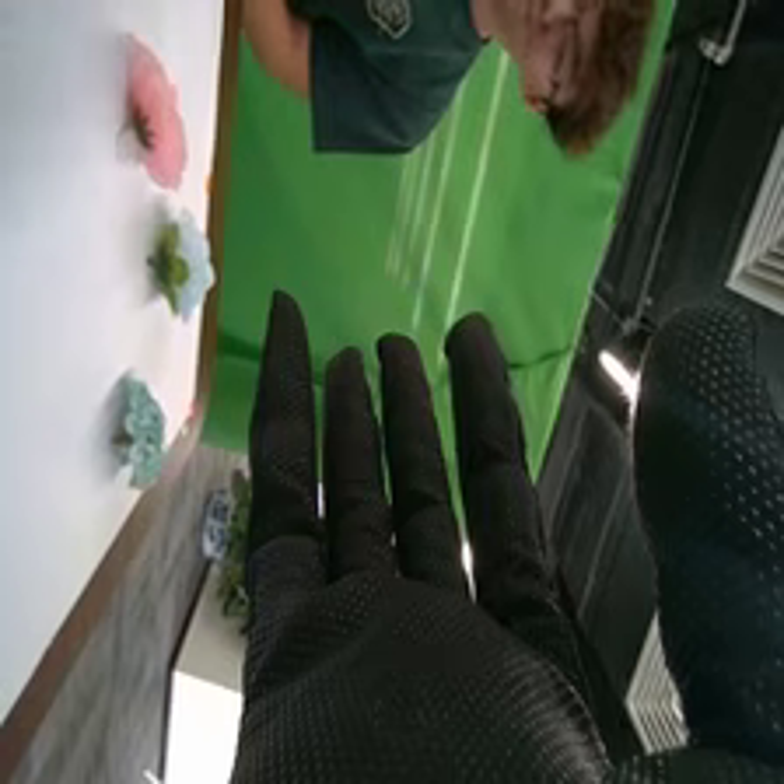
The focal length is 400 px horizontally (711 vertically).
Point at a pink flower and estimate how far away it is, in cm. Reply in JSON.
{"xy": [152, 117], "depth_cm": 23.8}
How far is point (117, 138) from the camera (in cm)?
23.4
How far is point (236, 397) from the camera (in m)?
1.421
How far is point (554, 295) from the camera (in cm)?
142.5
